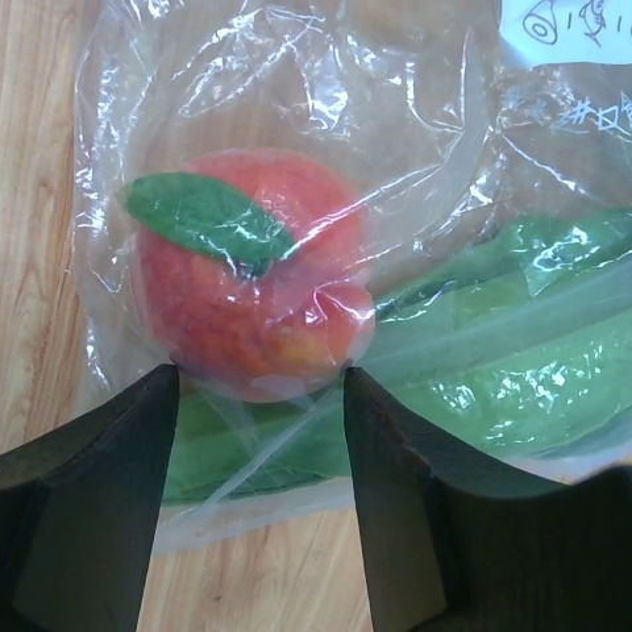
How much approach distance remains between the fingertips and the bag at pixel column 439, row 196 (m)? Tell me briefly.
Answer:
Looks like 0.087 m.
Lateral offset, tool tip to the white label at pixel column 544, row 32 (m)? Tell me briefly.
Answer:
It's 0.109 m right.
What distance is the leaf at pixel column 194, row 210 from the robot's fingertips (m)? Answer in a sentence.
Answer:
The fingertips are 0.052 m from the leaf at pixel column 194, row 210.
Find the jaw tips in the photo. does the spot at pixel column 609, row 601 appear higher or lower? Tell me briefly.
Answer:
In the photo, the spot at pixel column 609, row 601 appears lower than the jaw tips.
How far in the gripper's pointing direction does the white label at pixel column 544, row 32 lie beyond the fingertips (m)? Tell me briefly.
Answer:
Looks like 0.131 m.
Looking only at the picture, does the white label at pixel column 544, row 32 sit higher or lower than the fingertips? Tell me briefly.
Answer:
The white label at pixel column 544, row 32 is higher in the picture.
